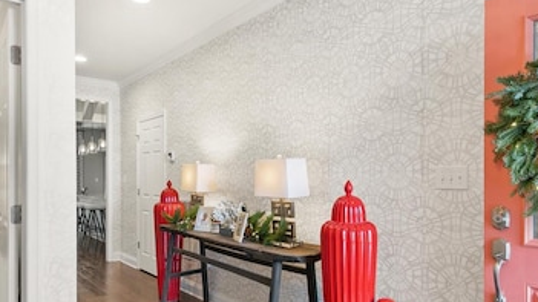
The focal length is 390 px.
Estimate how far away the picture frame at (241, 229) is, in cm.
283.6
